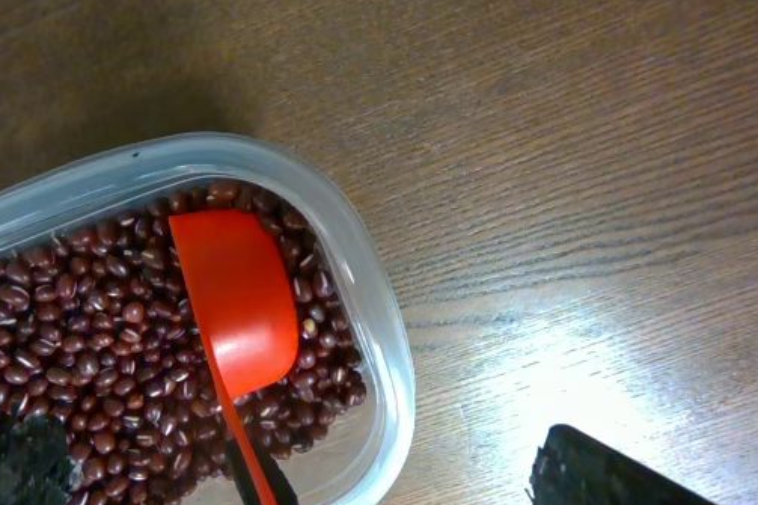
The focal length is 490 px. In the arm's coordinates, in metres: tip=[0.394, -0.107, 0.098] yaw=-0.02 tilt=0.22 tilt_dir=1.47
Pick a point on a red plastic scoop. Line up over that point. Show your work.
Red plastic scoop: at (238, 287)
Where the gripper would land: (306, 341)
Offset right in the picture ≈ -0.019 m
Offset up in the picture ≈ 0.018 m
Picture right, in the arm's axes = (cos(yaw), sin(yaw)) = (cos(-0.02), sin(-0.02)) = (1.000, -0.020)
Picture up, in the arm's axes = (-sin(yaw), cos(yaw)) = (0.020, 1.000)
Move = offset right × picture right + offset up × picture up = -0.019 × (1.000, -0.020) + 0.018 × (0.020, 1.000) = (-0.019, 0.018) m
New position = tip + move = (0.394, -0.107) + (-0.019, 0.018) = (0.375, -0.089) m
Length of the move = √((-0.019)² + 0.018²) = 0.026 m
Lined up before the move (within 0.02 m)? 0.026 ≥ 0.02, so no
